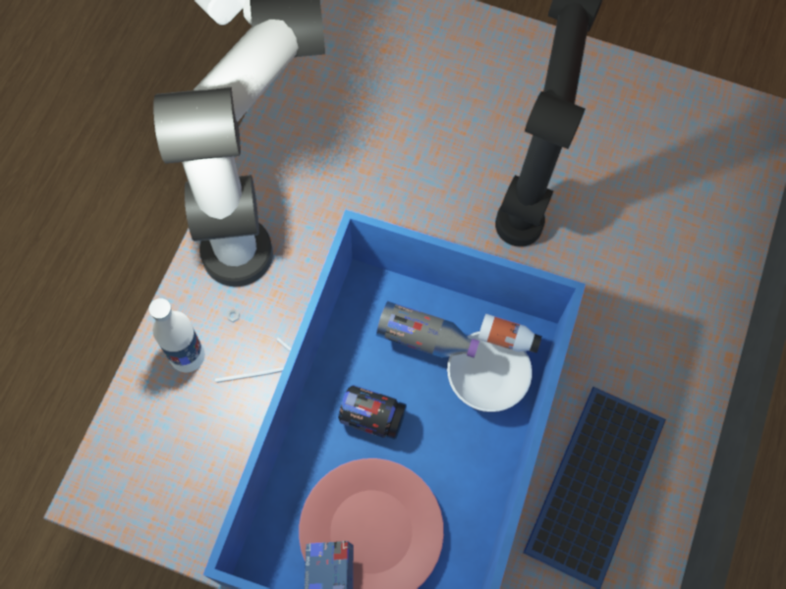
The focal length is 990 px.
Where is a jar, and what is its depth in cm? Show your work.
Pixel: (371, 412)
Edges: (341, 402), (401, 422)
Size in pixels = sqrt((401 - 341)**2 + (422 - 402)**2) = 63 px
True size ~ 10.0 cm
Distance from the camera = focal length * true size / size in pixels = 990 * 10.0 / 63 = 157.1 cm
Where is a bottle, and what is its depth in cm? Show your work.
Pixel: (423, 332)
Edges: (380, 317), (475, 349)
Size in pixels = sqrt((475 - 380)**2 + (349 - 317)**2) = 100 px
True size ~ 16.2 cm
Distance from the camera = focal length * true size / size in pixels = 990 * 16.2 / 100 = 160.4 cm
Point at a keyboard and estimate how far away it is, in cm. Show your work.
Pixel: (594, 488)
Edges: (561, 570), (631, 404)
Size in pixels = sqrt((631 - 561)**2 + (570 - 404)**2) = 180 px
True size ~ 29.7 cm
Distance from the camera = focal length * true size / size in pixels = 990 * 29.7 / 180 = 163.3 cm
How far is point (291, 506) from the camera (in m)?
1.581
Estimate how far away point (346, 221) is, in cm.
158.0
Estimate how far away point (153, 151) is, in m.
2.648
